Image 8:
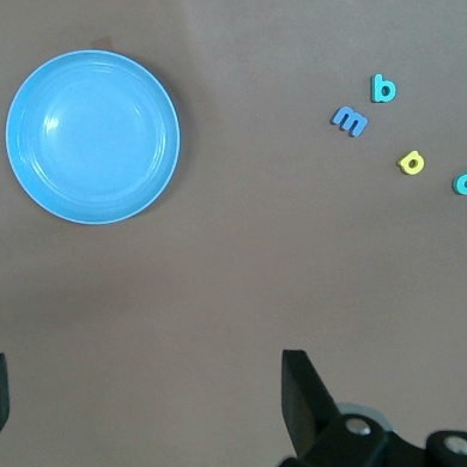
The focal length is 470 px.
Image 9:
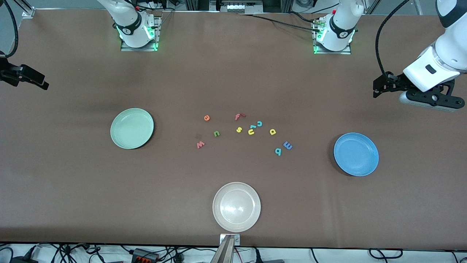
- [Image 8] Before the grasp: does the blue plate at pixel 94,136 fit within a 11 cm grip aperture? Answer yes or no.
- no
